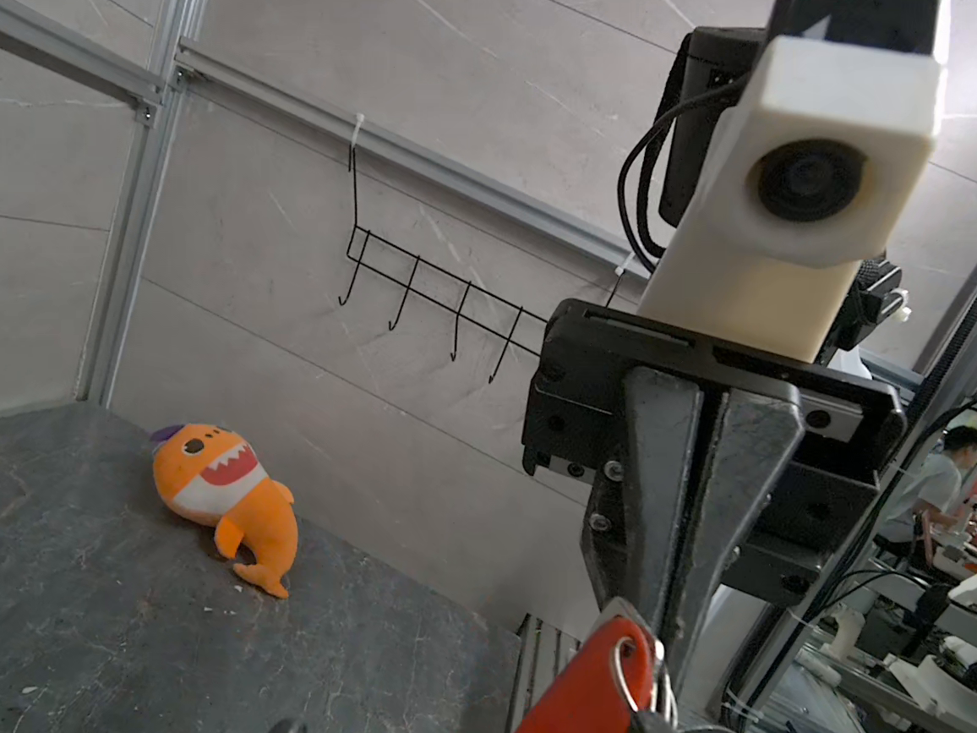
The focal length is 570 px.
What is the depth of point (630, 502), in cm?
13.9
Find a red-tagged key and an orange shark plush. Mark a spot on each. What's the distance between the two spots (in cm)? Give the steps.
Red-tagged key: at (572, 732), depth ≈ 11.5 cm
Orange shark plush: at (217, 489), depth ≈ 64.7 cm
Difference in the image plane ≈ 30.6 cm
Depth difference = 64.7 − 11.5 = 53.2 cm
Straight-line distance = √(difference in the image plane² + depth difference²) = √(30.6² + 53.2²) = 61.4 cm
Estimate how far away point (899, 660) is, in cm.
116.2
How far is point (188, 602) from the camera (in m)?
0.570
